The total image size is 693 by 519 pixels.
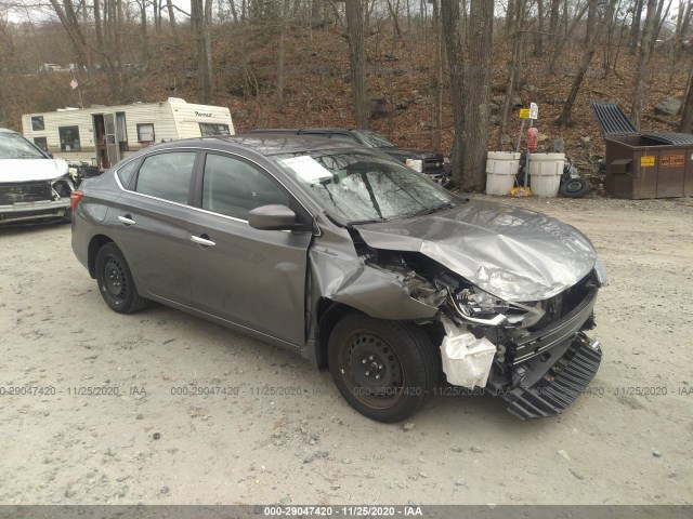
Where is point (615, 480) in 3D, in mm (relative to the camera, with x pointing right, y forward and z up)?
(1409, 2705, -1159)

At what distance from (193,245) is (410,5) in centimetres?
2720

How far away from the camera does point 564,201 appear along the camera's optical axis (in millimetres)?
11711

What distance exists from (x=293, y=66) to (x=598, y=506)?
1018 inches

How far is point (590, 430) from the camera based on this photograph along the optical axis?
3121 mm

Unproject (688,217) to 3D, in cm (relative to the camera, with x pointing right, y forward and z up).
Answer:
(626, 947, 76)

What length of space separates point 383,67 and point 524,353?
2265 centimetres

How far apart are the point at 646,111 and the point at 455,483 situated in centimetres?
1858

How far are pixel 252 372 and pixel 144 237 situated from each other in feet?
5.00

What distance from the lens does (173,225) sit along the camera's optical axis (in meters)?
4.10

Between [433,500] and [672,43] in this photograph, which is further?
[672,43]

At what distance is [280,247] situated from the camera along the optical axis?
3.40 m

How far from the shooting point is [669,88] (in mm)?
19219

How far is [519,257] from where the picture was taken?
10.2 feet

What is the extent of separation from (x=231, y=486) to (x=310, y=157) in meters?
2.30

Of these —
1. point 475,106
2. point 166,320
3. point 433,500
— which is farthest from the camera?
point 475,106

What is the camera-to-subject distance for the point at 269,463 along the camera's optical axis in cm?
288

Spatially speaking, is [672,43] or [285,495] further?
[672,43]

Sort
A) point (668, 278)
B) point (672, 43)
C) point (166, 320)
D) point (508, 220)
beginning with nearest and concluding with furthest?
1. point (508, 220)
2. point (166, 320)
3. point (668, 278)
4. point (672, 43)

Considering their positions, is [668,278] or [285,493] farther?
[668,278]

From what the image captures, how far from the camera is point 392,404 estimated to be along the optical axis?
3121mm

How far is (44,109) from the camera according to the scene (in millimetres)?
28031

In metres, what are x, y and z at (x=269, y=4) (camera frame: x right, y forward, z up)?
(-3.46, 23.06, 11.38)
